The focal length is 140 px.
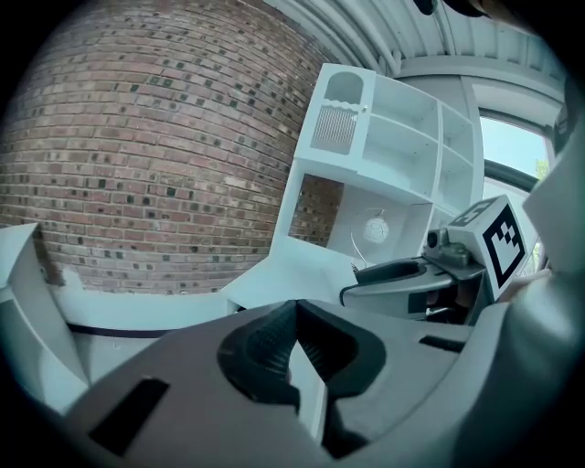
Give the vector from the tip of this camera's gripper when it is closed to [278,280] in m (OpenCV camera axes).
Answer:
(-0.070, 0.134, 0.422)

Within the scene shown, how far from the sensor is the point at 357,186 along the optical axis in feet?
2.512

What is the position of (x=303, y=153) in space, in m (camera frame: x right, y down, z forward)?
(0.047, -0.379, 0.596)

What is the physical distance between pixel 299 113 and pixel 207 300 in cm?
146.9

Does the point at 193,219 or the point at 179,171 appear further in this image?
the point at 193,219

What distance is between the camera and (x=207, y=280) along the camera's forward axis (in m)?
0.796

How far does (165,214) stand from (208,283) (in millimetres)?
513

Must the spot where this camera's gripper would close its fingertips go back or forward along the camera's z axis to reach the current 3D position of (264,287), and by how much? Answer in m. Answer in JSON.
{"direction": "forward", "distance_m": 0.347}

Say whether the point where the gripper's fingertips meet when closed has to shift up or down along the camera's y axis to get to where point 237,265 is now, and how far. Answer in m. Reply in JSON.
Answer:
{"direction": "down", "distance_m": 0.170}

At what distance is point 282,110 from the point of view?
71.7 cm

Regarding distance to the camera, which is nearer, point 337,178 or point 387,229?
point 387,229

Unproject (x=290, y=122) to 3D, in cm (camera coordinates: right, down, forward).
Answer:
(-2.5, -74.8, 77.9)

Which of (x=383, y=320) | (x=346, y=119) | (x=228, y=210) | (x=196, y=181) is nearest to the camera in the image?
(x=383, y=320)

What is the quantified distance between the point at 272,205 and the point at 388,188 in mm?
699

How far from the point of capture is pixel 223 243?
0.795 meters

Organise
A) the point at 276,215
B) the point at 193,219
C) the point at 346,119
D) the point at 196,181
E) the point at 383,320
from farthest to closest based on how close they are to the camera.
the point at 276,215 → the point at 193,219 → the point at 196,181 → the point at 346,119 → the point at 383,320

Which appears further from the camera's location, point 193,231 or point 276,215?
point 276,215

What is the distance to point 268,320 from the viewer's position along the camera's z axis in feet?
0.246

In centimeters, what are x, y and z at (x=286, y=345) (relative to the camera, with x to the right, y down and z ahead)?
(-0.5, 8.2, 8.5)

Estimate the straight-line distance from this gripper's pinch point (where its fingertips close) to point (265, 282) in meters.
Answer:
0.414

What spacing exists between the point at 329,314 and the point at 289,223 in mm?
830

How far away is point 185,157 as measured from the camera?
523mm

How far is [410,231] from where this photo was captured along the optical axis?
25.48 inches

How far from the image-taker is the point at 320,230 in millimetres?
1329

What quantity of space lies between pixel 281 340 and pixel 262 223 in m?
0.879

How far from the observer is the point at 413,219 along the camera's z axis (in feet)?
2.112

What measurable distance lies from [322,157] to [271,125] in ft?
1.444
